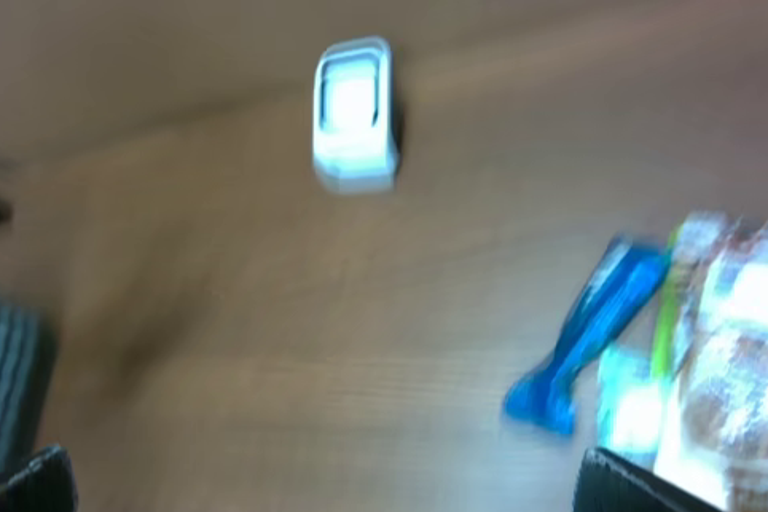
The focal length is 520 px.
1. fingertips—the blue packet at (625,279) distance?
My estimate: 42.6 cm.
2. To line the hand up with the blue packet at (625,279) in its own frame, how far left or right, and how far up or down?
It's 25.3 cm to the right and 10.5 cm down.
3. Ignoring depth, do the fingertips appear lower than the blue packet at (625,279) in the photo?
Yes.
